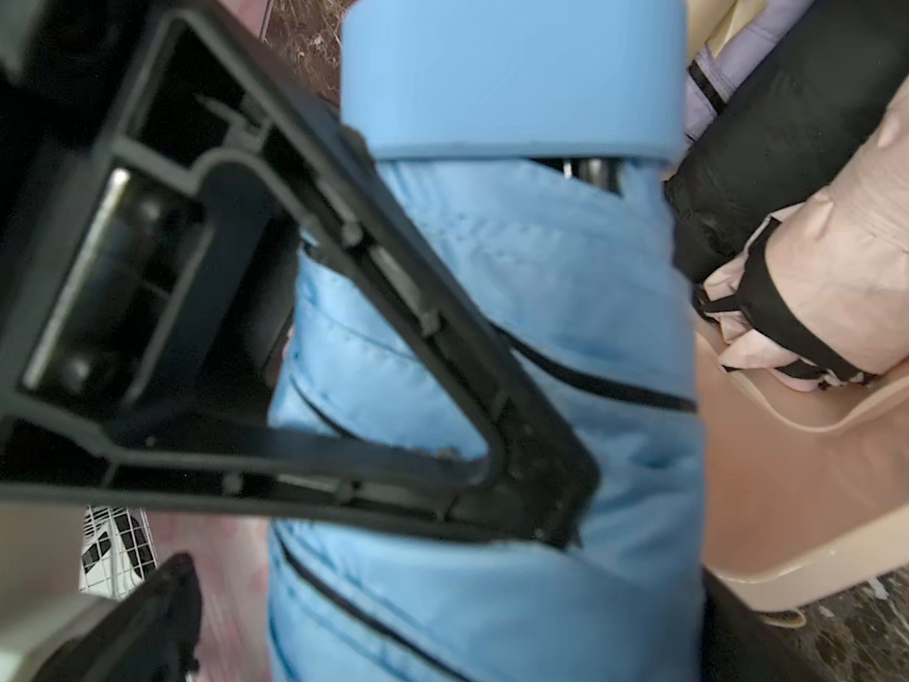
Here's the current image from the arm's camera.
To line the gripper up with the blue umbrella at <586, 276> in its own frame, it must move 5.7cm up.
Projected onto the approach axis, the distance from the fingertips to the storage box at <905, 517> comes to 3.6cm.
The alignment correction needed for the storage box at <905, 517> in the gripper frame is 12.9cm right and 2.7cm down.
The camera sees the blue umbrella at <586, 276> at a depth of 7.0cm.
